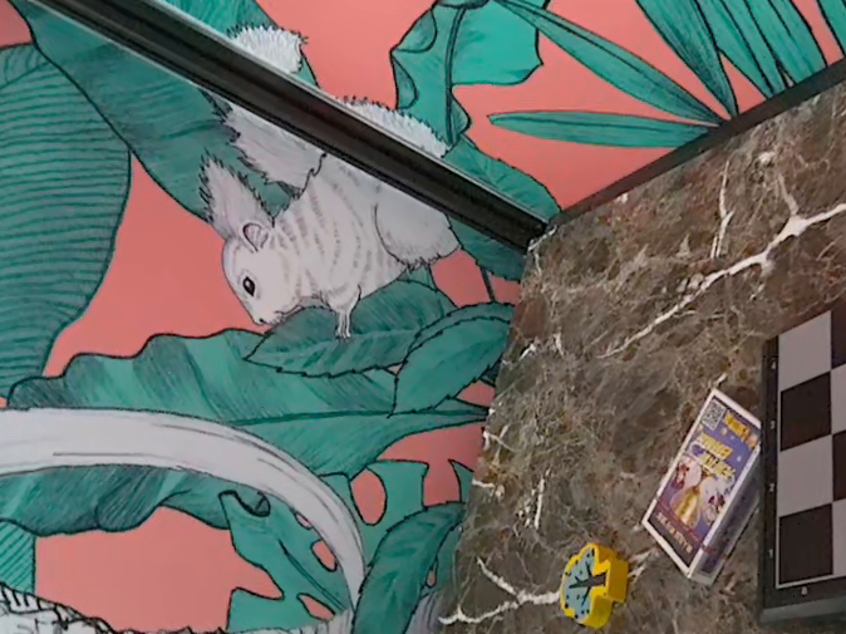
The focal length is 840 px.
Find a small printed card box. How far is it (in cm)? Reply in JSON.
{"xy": [707, 485], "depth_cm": 47.5}
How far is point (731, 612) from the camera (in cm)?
45.6
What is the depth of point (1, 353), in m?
0.633
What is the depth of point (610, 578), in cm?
53.5
